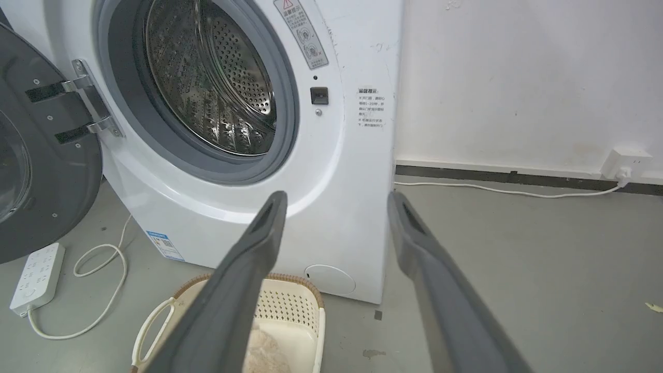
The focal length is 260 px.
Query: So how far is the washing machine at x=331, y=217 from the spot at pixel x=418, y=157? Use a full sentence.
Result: The washing machine at x=331, y=217 and the spot at pixel x=418, y=157 sit about 59.7 cm from each other.
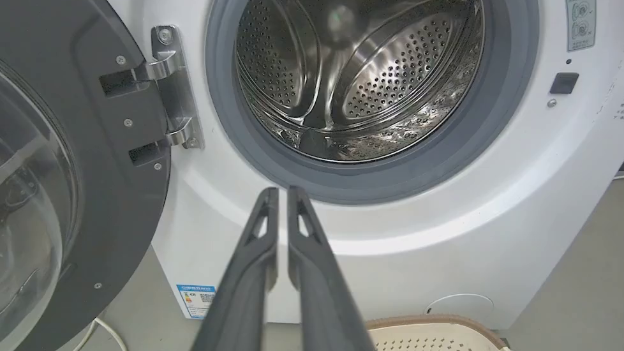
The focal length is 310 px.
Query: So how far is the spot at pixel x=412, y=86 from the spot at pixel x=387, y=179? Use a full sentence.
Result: The spot at pixel x=412, y=86 and the spot at pixel x=387, y=179 sit about 37.8 cm from each other.
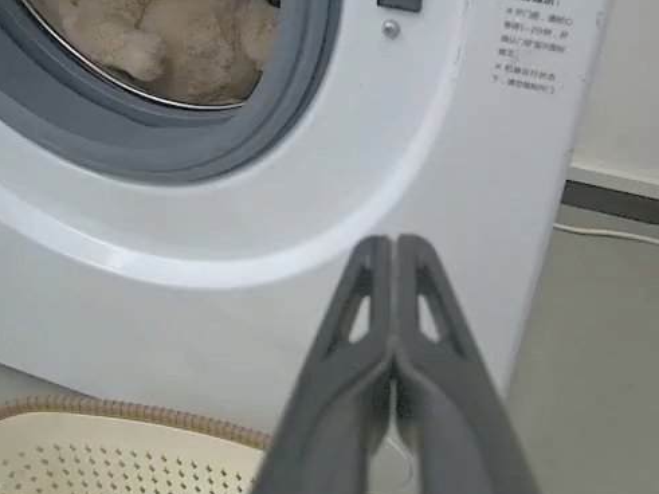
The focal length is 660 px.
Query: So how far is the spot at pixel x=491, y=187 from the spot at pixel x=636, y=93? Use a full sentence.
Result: The spot at pixel x=491, y=187 and the spot at pixel x=636, y=93 sit about 58.1 cm from each other.
